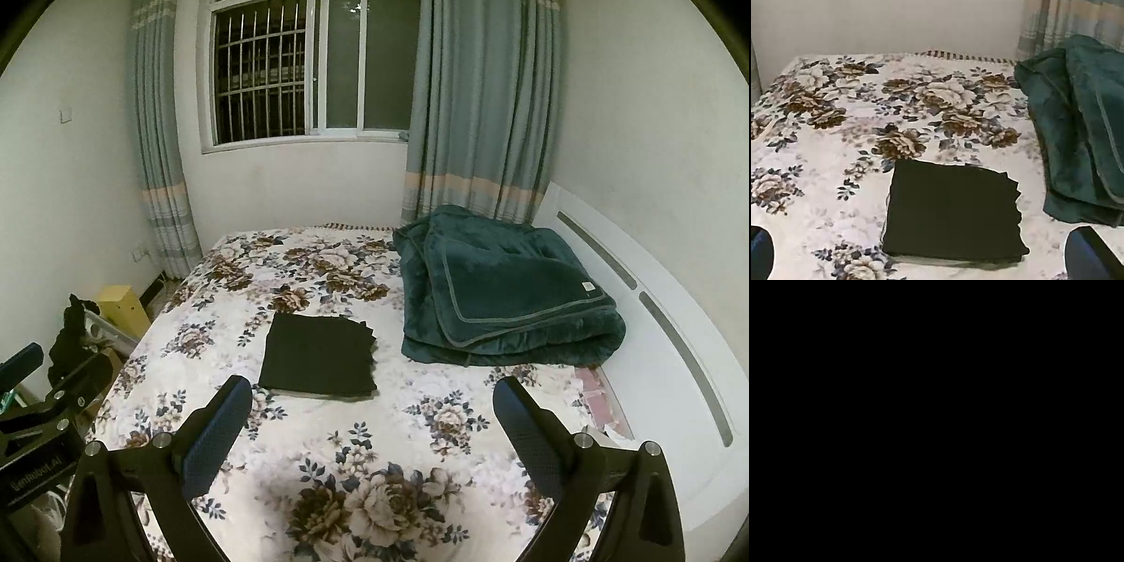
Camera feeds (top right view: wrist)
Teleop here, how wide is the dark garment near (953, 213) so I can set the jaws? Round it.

approximately 30 centimeters

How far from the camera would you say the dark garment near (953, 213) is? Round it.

approximately 77 centimeters

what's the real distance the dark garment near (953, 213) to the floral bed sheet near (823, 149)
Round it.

approximately 48 centimeters

